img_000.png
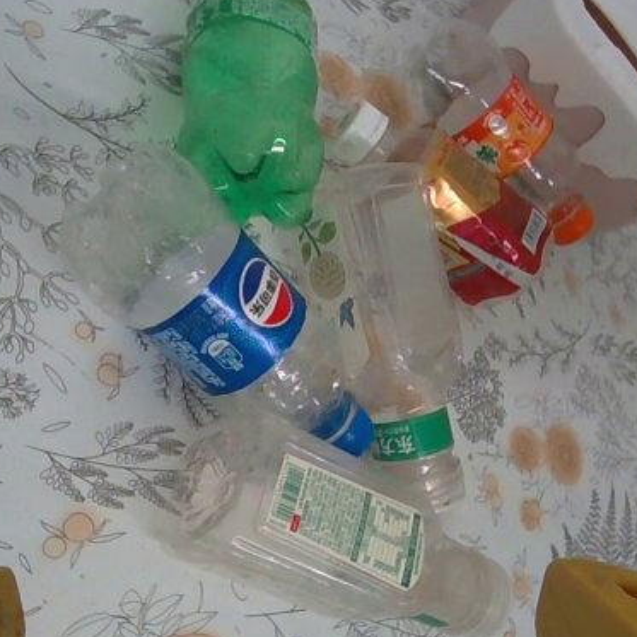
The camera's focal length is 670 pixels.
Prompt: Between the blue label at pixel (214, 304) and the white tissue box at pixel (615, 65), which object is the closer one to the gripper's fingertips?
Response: The blue label.

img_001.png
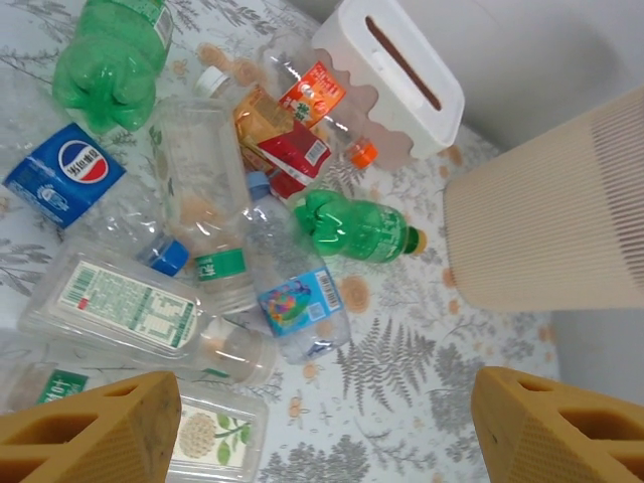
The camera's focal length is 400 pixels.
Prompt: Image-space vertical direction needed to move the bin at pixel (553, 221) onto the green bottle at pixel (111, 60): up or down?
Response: Up.

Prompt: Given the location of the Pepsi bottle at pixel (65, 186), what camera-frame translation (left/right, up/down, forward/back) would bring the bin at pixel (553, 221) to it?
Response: Left 407mm, up 10mm and back 202mm.

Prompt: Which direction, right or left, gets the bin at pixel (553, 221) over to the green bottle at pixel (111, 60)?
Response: Left.

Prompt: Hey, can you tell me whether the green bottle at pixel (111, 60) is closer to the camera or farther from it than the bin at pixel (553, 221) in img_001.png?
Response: Closer.

